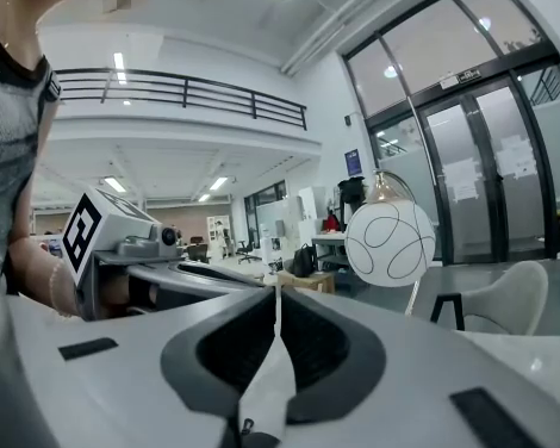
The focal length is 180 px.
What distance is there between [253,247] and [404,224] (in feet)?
17.478

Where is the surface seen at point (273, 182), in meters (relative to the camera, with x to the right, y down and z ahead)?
(-0.178, -1.097, 4.717)

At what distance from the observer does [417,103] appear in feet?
6.487

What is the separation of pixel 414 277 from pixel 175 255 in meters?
0.277

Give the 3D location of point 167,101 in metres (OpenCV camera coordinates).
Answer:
(-1.673, -1.741, 2.013)

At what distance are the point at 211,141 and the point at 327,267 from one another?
2532 mm

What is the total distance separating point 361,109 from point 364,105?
0.084m

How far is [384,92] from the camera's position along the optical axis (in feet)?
7.756

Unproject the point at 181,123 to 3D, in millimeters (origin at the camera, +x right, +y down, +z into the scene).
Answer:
(-1338, -1323, 2009)

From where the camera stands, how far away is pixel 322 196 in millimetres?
3377

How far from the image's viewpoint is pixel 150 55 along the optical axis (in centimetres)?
182.8

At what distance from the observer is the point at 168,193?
4628 mm

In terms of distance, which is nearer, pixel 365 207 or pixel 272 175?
pixel 365 207

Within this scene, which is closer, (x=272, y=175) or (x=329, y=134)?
(x=329, y=134)

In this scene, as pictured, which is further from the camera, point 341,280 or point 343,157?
point 343,157

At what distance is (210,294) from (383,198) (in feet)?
0.750

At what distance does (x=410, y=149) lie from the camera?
91.10 inches

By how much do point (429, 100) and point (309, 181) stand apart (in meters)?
2.633

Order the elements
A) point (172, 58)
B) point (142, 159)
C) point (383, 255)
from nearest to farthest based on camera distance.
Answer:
point (383, 255), point (172, 58), point (142, 159)

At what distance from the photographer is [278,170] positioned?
4.416 metres

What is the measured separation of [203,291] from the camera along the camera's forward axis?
0.342ft

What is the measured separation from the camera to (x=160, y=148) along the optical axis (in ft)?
8.230

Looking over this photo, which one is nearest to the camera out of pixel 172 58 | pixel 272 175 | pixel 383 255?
pixel 383 255
